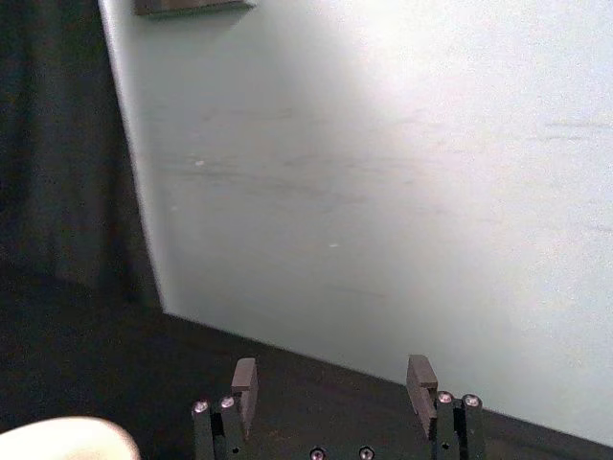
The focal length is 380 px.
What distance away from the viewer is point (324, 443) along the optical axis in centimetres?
35.2

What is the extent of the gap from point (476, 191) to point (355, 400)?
0.395 meters

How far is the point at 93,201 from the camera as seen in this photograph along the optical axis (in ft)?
2.737

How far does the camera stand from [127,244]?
840 mm

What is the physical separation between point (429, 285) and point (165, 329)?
1.499 feet

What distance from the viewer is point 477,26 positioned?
55.0 cm

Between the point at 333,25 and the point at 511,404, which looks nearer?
the point at 333,25

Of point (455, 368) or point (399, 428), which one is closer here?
point (399, 428)

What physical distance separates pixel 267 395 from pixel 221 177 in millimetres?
524

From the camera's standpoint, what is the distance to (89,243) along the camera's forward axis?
2.797 feet

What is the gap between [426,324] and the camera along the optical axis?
0.715 m

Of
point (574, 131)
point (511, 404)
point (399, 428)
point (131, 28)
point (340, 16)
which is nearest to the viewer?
point (399, 428)

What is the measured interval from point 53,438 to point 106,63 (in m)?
0.731

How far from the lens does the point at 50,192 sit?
2.632 ft

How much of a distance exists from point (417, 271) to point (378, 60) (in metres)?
0.374

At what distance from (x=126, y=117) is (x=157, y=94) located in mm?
107

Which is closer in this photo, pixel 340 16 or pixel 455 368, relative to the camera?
pixel 340 16

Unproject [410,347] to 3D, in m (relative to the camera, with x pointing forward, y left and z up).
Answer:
(0.744, -0.207, -0.231)

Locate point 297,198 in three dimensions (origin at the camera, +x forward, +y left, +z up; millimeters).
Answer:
(755, 16, 63)

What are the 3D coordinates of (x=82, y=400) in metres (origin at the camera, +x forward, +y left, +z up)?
(0.400, 0.239, -0.182)

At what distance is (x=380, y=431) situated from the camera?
365mm

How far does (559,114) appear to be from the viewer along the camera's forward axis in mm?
537

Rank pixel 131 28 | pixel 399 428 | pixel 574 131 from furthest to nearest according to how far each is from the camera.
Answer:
pixel 131 28 > pixel 574 131 > pixel 399 428
